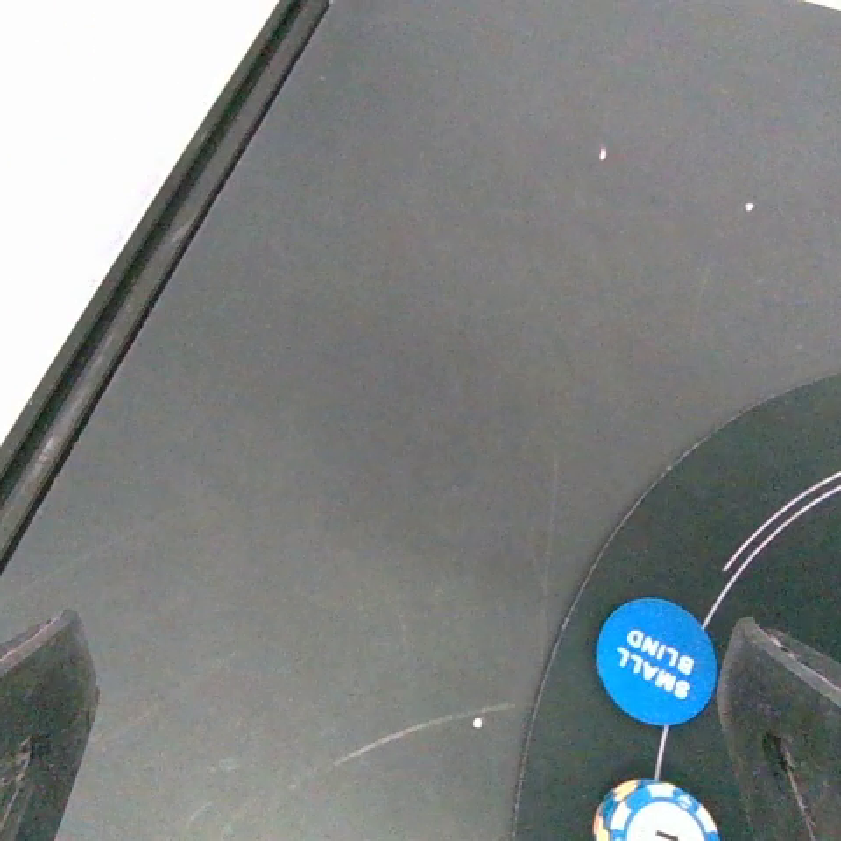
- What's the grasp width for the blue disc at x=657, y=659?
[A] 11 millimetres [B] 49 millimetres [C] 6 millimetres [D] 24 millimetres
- B
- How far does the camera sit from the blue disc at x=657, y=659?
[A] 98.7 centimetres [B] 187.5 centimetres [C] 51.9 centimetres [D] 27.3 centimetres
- D
